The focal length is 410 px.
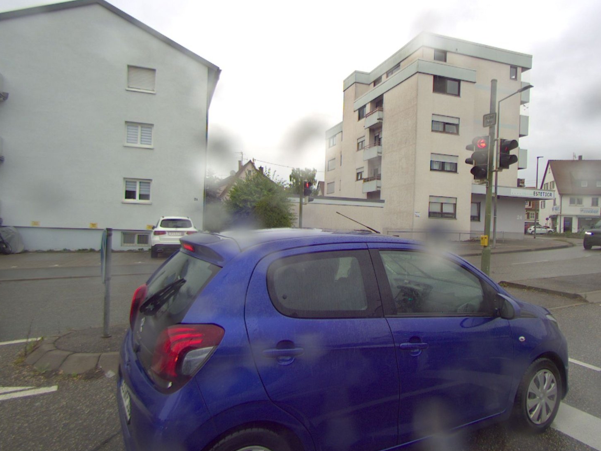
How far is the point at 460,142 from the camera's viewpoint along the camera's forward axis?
1187 inches

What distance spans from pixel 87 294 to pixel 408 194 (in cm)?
2116

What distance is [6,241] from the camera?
17600 mm

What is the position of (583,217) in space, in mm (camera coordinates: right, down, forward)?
(47250, -1274, 66060)

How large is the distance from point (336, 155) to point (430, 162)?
62.9 ft

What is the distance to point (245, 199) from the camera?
17564 millimetres

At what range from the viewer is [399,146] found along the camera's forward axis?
30780 mm

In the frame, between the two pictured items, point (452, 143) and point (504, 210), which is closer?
point (452, 143)

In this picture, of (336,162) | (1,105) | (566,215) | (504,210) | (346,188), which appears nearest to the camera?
(1,105)

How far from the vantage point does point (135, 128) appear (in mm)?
20126

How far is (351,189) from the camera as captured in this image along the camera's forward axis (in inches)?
1530

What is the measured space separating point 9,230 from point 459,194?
27.5m

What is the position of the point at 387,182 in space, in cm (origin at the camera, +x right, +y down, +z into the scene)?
(703, -330, 3231)

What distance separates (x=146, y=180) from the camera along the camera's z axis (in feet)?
66.8

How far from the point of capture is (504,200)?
33698mm

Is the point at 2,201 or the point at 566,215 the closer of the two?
the point at 2,201

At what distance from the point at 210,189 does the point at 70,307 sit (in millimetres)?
44624

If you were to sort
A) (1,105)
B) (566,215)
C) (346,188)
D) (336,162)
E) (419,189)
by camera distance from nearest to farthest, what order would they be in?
1. (1,105)
2. (419,189)
3. (346,188)
4. (336,162)
5. (566,215)

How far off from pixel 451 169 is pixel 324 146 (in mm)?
24230

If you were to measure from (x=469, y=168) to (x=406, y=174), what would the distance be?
894 inches

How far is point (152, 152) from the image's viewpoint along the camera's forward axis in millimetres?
20207

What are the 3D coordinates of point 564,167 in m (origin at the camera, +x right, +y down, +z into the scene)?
(46.15, -9.70, 69.23)

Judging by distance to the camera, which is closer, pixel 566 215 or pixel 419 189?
pixel 419 189
